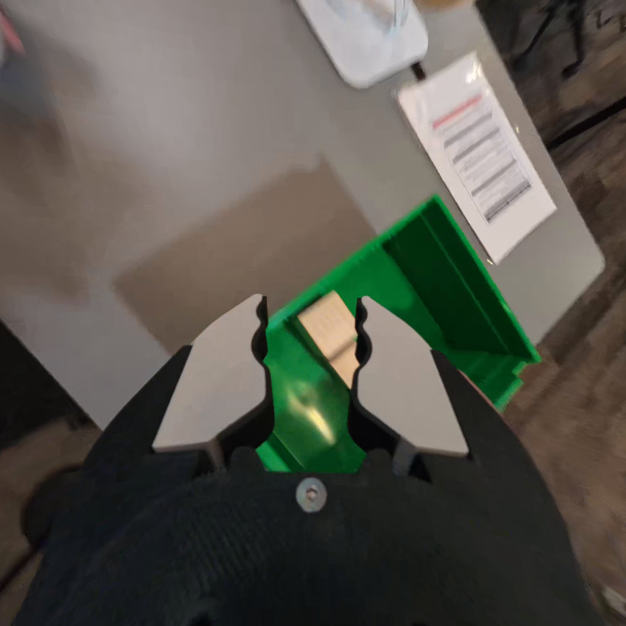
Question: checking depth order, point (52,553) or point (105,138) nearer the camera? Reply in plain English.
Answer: Looking at point (52,553) and point (105,138), what sits nearer the lens is point (52,553).

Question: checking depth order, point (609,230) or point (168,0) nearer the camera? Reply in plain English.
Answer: Looking at point (609,230) and point (168,0), what sits nearer the lens is point (168,0).

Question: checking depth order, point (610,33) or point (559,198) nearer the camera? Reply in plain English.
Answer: Looking at point (610,33) and point (559,198), what sits nearer the lens is point (559,198).

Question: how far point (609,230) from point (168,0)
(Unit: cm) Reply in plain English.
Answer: Straight-line distance, point (609,230) to point (168,0): 233.6 cm.

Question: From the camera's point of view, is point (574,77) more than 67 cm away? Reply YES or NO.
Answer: YES

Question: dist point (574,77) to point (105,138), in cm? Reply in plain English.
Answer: A string stretched from point (574,77) to point (105,138) would measure 250.9 cm.

